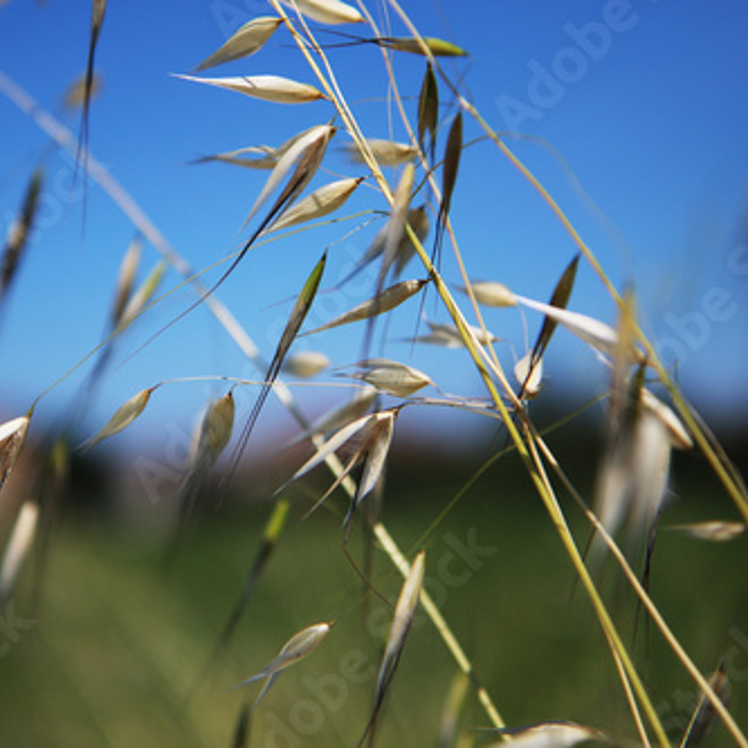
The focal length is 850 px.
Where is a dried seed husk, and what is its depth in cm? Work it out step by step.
Pixel: (396, 636)
Edges: (362, 742), (423, 551)
Span in pixels = √((423 - 362)² + (742 - 551)²) = 201 px
Real span ≈ 2.8 cm
Depth = focal length × real span / span in pixels = 850 × 2.8 / 201 = 11.8 cm
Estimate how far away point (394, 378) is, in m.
0.128
